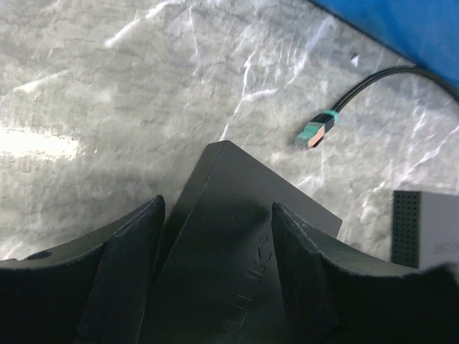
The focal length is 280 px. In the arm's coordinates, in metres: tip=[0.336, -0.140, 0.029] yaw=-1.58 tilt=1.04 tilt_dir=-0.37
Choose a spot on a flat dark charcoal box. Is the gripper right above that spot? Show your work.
Flat dark charcoal box: at (222, 251)
Where the gripper would land: (217, 207)
Error right in the image ~ 0.000 m
Error up in the image ~ -0.022 m
Image right, in the arm's axes = (cos(yaw), sin(yaw)) = (cos(-1.58), sin(-1.58)) = (-0.009, -1.000)
Image up, in the arm's axes = (-sin(yaw), cos(yaw)) = (1.000, -0.009)
Move = error right * image right + error up * image up = 0.000 * (-0.009, -1.000) + (-0.022) * (1.000, -0.009) = (-0.022, 0.000) m
New position = tip + move = (0.336, -0.140) + (-0.022, 0.000) = (0.314, -0.140) m
Length of the move = sqrt((-0.022)**2 + 0.000**2) = 0.022 m
Lined up (within 0.02 m)? 0.022 >= 0.02, so no
